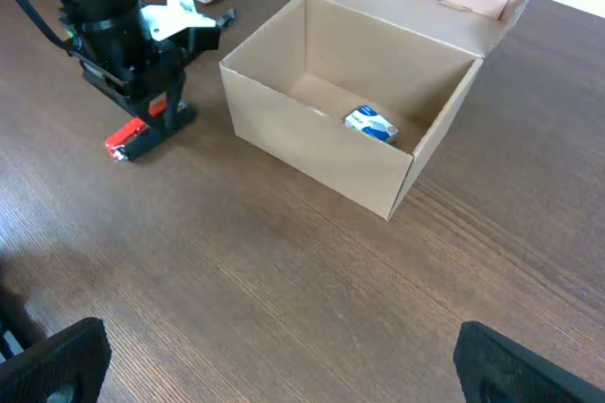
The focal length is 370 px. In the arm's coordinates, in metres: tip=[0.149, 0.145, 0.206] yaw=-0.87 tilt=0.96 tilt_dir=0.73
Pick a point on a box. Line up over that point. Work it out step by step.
Box: pixel (300, 79)
Where the gripper would land: (295, 391)
Gap right in the image ≈ 0.009 m
Gap up in the image ≈ 0.344 m
Image right, in the arm's axes = (cos(yaw), sin(yaw)) = (cos(-0.87), sin(-0.87)) = (0.645, -0.764)
Image up, in the arm's axes = (-sin(yaw), cos(yaw)) = (0.764, 0.645)
Move = gap right × image right + gap up × image up = 0.009 × (0.645, -0.764) + 0.344 × (0.764, 0.645) = (0.269, 0.215) m
New position = tip + move = (0.149, 0.145) + (0.269, 0.215) = (0.418, 0.360) m
Length of the move = √(0.269² + 0.215²) = 0.344 m
Lined up already (within 0.02 m)? 0.344 ≥ 0.02, so no
